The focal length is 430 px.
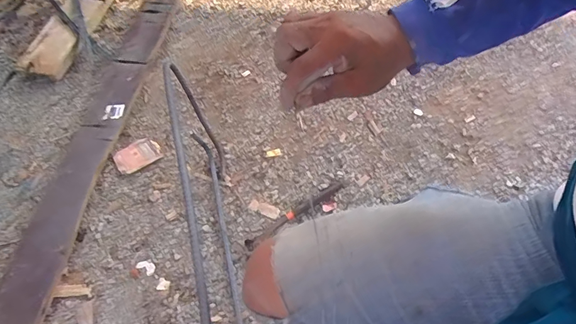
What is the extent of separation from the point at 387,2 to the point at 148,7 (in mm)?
636

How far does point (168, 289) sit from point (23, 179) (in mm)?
382

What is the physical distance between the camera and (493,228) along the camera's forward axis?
0.43 metres

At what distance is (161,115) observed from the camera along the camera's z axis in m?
0.94

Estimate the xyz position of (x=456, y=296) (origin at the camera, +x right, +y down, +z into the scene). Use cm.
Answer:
(15.8, 12.6, 40.4)

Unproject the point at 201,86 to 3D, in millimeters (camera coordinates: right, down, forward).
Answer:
(-201, -176, 1003)

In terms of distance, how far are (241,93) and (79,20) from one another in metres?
0.44

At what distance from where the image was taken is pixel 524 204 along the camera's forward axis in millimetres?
462

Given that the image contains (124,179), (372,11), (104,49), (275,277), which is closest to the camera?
(275,277)

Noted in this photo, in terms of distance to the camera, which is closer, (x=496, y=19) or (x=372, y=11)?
(x=496, y=19)

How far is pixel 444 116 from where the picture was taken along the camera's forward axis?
92.4 centimetres

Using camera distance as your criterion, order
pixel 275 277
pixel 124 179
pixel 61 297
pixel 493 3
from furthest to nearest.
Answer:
1. pixel 124 179
2. pixel 61 297
3. pixel 275 277
4. pixel 493 3

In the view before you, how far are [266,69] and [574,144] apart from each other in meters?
0.67

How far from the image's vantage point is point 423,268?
0.42m

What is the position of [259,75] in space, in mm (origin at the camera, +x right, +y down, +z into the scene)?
(-68, -206, 1027)

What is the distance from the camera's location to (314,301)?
1.523ft

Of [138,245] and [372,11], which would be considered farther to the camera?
[372,11]

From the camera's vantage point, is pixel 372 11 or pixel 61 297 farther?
pixel 372 11

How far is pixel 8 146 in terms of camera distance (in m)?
0.88

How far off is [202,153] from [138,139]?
0.469 feet

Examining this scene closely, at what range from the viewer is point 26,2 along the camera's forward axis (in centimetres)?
110.8

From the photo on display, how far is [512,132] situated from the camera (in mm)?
882

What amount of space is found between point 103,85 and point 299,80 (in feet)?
2.33
